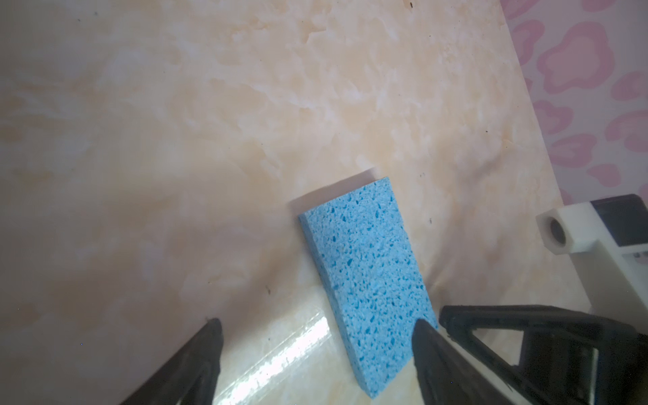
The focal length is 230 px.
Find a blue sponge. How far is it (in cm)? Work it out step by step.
Position in the image: (356, 237)
Edge pixels: (342, 195), (403, 366)
Size in the image = √((403 − 342)² + (366 − 195)²) = 182 px
True size ≈ 12.0 cm
Depth = focal length × true size ÷ size in the image = 230 × 12.0 ÷ 182 = 15.2 cm
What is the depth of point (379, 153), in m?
0.191
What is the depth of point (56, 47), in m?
0.105
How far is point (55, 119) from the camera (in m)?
0.102
